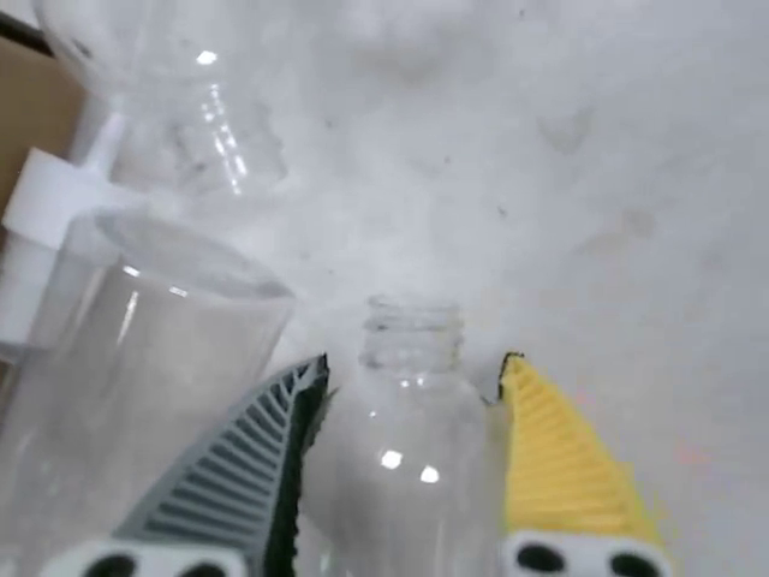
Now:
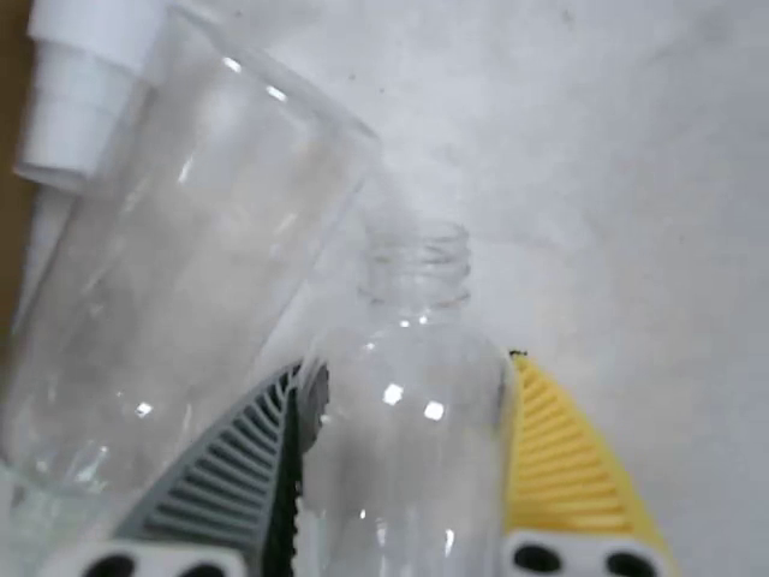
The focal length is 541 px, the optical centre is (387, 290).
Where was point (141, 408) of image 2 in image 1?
hidden
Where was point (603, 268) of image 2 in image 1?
hidden
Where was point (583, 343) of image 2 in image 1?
hidden
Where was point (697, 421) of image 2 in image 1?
out of view
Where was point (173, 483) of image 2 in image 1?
on the gripper
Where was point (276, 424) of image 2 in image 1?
on the gripper
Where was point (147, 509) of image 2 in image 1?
on the gripper
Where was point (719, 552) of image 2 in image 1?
out of view
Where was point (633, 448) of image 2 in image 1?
out of view
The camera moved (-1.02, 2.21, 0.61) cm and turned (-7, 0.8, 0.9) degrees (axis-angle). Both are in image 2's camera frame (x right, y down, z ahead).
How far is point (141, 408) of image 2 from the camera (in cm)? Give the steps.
Same point in image 1: hidden, so can't triangulate
Depth: about 14.6 cm
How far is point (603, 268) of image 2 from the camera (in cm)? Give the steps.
Same point in image 1: hidden, so can't triangulate
Depth: about 12.3 cm
